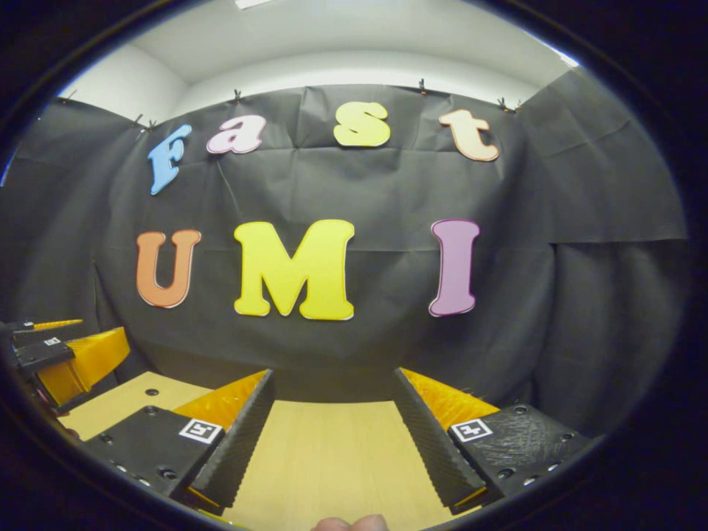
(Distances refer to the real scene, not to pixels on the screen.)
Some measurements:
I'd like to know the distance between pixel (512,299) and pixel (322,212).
69.2 cm

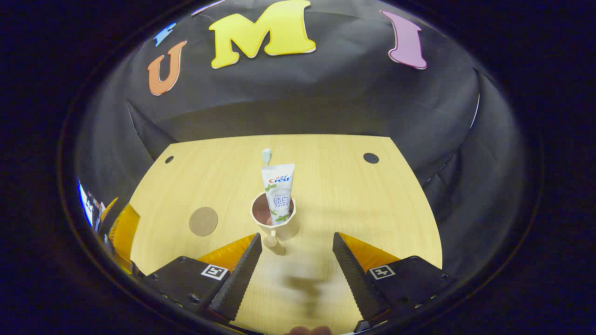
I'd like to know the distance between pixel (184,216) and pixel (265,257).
26.2 cm

